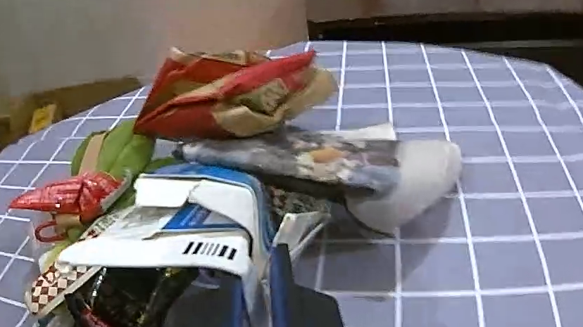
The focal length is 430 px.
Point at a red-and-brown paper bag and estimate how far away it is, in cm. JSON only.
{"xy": [240, 93], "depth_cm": 20.5}
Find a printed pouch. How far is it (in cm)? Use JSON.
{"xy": [331, 163], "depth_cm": 19.1}
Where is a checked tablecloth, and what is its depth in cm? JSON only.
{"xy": [564, 244], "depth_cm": 17.5}
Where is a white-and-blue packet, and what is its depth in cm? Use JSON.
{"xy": [191, 223], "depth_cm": 13.2}
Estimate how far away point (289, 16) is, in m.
1.072
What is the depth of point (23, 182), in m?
0.309
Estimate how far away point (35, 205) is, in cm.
21.5
